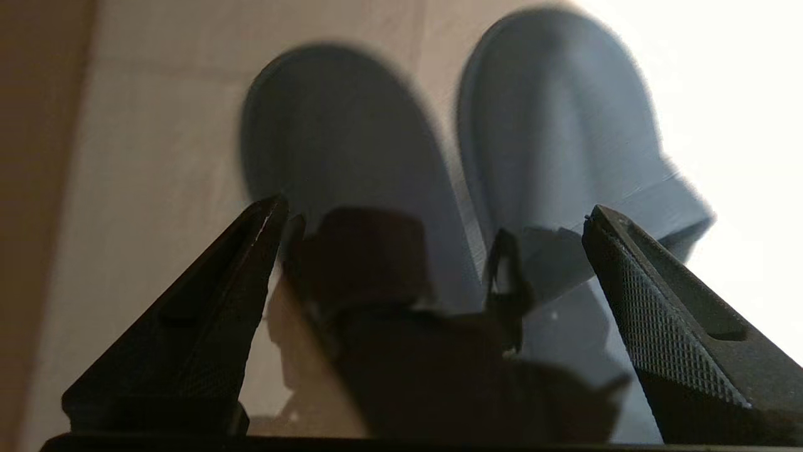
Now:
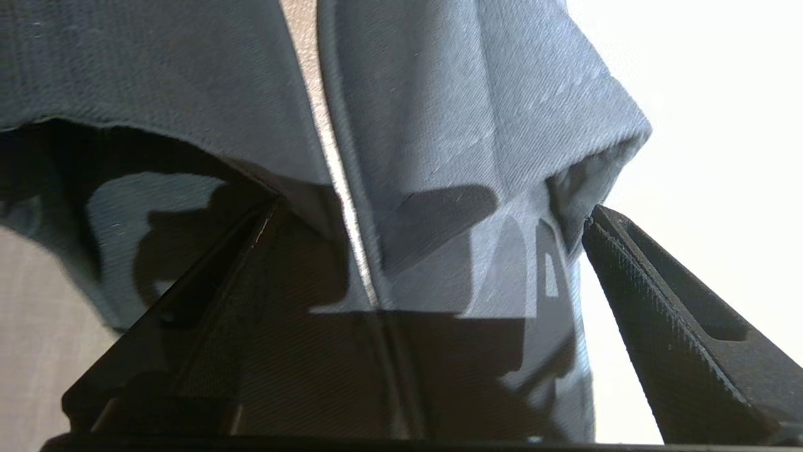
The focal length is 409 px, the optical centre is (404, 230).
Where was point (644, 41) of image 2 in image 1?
[740, 110]
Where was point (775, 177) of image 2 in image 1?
out of view
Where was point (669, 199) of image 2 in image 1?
[774, 244]
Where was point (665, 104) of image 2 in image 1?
[764, 161]
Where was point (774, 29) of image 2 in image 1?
out of view
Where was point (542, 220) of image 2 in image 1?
hidden
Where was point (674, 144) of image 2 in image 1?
[776, 195]
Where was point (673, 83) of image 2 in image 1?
[772, 142]
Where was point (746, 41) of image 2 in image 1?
out of view
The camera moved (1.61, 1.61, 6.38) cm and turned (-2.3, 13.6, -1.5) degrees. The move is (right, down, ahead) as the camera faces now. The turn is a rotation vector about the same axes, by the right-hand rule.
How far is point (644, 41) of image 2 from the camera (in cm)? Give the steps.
Same point in image 1: (740, 110)
Lens distortion: small
With the camera's turn undone = (740, 110) rotated by (2.3, -13.6, 1.5) degrees = (607, 117)
Shift in y = 117 - 41 = 76 px
Pixels from centre = 117 - 230 = -113 px
Depth = (focal length * move down - pixels from centre * move ahead) / shift = (409 * 1.61 - (-113) * 6.38) / 76 = (658.49 - (-720.94)) / 76 = 1379.43 / 76 = 18.2 cm
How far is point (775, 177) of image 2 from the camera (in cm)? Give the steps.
Same point in image 1: out of view, so can't triangulate
Depth: about 19.6 cm
